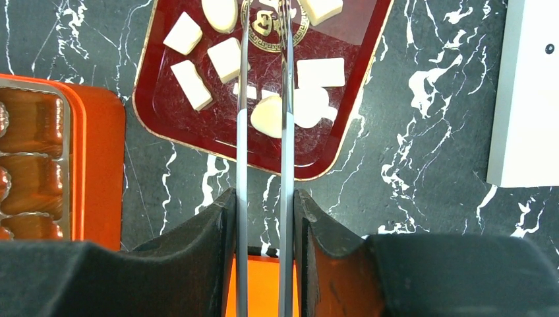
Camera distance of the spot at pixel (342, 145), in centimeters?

The spot at pixel (342, 145) sits about 24.9 centimeters away.

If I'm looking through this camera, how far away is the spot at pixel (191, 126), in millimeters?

Estimated at 241 millimeters.

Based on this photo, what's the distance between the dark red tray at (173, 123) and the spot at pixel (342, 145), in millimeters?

Around 146 millimeters, point to point.

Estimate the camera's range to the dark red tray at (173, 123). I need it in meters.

I'd say 0.240 meters.

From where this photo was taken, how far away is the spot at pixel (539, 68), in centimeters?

The depth is 22.3 centimeters.

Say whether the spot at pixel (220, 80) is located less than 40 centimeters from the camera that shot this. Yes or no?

yes

